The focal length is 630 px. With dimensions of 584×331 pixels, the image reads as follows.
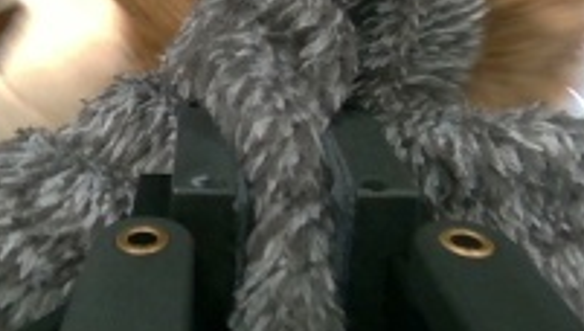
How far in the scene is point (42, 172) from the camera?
8.3 centimetres

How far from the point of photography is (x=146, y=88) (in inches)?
3.72

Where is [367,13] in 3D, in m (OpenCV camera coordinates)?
(0.012, -0.024, 0.099)

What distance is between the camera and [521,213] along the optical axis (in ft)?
0.30

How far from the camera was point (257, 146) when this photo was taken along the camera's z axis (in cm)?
8.2

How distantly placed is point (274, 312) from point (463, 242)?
2.2 cm

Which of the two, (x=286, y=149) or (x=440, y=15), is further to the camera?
(x=440, y=15)

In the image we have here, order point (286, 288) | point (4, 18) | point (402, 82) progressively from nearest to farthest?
1. point (286, 288)
2. point (402, 82)
3. point (4, 18)

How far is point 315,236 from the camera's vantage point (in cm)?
7.8

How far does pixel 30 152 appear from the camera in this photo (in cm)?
8.6

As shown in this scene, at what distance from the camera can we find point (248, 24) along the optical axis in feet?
0.30

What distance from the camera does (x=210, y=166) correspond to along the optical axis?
0.254 ft

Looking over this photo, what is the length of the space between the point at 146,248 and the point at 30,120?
0.12 metres

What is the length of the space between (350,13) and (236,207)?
0.129 feet

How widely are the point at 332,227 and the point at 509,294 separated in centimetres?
2.2

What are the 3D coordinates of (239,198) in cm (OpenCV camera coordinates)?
(-0.6, 0.4, 7.5)

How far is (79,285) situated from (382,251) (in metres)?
0.03

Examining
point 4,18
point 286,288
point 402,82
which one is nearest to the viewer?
point 286,288

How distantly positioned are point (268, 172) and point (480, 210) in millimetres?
32

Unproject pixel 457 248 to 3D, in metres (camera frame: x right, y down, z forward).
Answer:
(0.017, 0.009, 0.072)

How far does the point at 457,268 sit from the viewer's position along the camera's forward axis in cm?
6.9

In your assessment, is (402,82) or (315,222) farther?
(402,82)

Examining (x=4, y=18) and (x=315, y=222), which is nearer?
(x=315, y=222)
